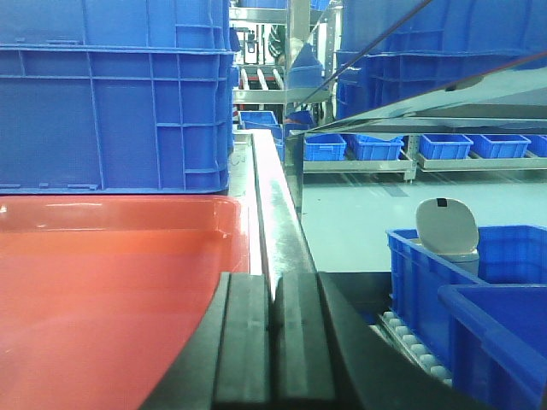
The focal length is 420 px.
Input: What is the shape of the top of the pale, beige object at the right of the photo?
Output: Its top is rounded.
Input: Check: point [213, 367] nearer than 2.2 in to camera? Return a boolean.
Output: false
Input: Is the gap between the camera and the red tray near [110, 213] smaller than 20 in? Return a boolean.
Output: true
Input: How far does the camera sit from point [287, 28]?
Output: roughly 37.1 in
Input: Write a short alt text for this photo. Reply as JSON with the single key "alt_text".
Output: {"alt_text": "A gripper's view of a workspace with an orange-red bin, stacks of blue plastic crates and metal shelving"}
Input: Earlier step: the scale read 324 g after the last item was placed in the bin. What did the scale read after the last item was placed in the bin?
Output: The scale read 324 g.
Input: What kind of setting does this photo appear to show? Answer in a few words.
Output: A warehouse or industrial storage area
